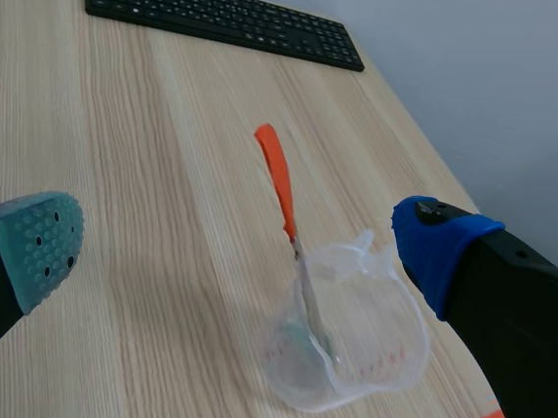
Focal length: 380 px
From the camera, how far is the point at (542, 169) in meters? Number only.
0.771
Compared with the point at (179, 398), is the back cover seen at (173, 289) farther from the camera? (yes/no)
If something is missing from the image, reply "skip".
skip
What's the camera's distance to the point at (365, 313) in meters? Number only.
0.279
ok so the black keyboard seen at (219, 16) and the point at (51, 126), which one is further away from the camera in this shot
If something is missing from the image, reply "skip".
black keyboard seen at (219, 16)
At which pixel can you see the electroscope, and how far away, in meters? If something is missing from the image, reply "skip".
skip
